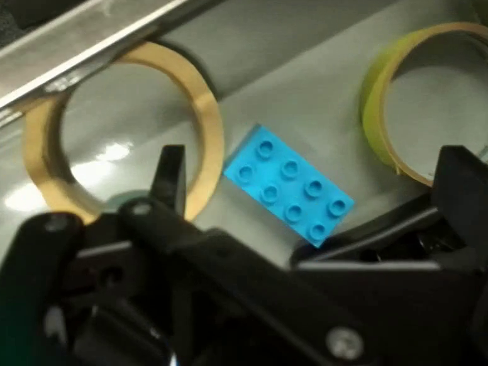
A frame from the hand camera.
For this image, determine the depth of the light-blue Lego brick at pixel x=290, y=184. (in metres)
About 0.234 m.
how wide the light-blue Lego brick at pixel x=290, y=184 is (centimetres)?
Just about 3.1 cm.
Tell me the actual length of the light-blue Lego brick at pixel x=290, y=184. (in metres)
About 0.065 m, I think.
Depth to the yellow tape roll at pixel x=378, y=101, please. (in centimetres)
It's about 22.1 cm away.
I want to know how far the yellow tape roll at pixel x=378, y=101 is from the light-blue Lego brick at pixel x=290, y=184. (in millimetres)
That's roughly 59 mm.
